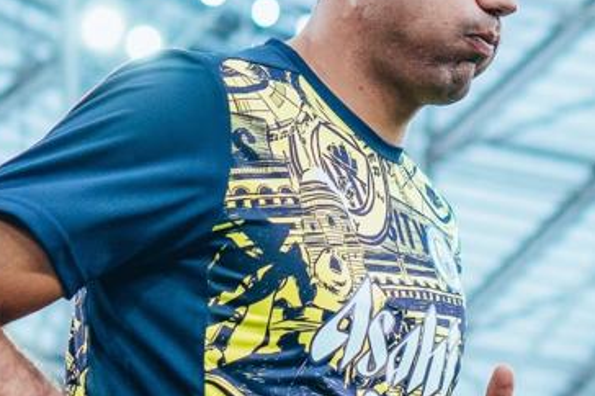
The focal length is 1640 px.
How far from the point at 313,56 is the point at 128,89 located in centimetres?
51

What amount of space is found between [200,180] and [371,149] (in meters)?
0.46

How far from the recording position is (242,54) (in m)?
2.69

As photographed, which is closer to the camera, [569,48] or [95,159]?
[95,159]

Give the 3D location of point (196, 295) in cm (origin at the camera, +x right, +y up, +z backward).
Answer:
(-15, -15, -247)

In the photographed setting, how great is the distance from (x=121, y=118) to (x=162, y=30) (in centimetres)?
1411

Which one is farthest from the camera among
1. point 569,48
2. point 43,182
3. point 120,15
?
point 569,48

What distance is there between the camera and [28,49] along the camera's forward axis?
19391mm

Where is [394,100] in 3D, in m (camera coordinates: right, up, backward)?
(0.17, 0.17, -2.85)

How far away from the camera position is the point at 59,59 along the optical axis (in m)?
15.0

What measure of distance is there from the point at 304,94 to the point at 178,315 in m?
0.48

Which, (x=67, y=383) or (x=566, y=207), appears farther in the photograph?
(x=566, y=207)

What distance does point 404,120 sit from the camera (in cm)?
290

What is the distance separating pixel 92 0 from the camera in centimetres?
1597

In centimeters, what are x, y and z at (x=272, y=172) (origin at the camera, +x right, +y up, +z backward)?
(-4, 4, -255)

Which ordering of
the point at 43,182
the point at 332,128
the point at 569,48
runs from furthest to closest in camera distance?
the point at 569,48 > the point at 332,128 > the point at 43,182

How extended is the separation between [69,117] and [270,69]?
1.38 feet

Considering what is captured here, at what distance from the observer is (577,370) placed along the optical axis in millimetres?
24389

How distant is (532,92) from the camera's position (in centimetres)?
2017

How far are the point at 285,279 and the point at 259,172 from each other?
0.56ft

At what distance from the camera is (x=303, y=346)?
2498 millimetres

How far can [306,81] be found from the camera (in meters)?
2.76
